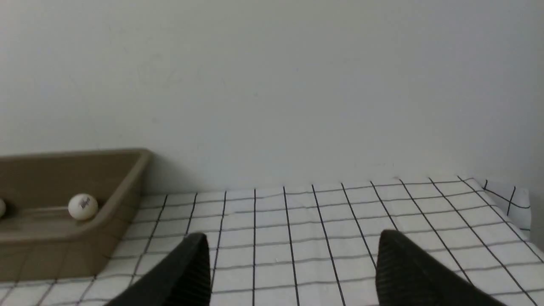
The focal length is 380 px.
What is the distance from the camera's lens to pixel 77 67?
0.557 meters

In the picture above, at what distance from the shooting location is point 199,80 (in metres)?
0.568

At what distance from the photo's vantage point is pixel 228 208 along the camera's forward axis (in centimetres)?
60.1

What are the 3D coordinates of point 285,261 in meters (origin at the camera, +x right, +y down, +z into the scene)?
(0.006, 0.127, 0.481)

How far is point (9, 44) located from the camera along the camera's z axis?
540mm

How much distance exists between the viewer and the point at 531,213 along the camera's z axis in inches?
26.81

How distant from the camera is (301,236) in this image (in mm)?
525

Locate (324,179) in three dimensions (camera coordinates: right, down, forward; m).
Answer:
(0.075, 0.033, 0.650)

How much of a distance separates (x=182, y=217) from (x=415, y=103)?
39.6 centimetres

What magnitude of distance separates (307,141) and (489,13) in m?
0.310

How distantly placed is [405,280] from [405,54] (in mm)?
517

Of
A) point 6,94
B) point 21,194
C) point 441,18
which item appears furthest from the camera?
point 21,194

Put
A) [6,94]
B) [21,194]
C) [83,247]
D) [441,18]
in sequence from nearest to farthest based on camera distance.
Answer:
1. [83,247]
2. [441,18]
3. [6,94]
4. [21,194]

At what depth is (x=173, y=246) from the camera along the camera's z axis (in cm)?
52.4

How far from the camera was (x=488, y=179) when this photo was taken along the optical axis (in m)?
0.650

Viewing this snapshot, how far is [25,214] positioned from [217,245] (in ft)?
1.134

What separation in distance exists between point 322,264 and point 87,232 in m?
0.271

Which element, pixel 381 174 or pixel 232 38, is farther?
pixel 381 174

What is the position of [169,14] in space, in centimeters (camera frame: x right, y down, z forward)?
(-15.0, -19.7, 52.5)

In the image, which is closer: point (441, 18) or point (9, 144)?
point (441, 18)

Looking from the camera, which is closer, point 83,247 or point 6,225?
point 83,247

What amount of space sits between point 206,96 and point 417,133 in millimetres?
335

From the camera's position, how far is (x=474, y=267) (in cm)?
45.1
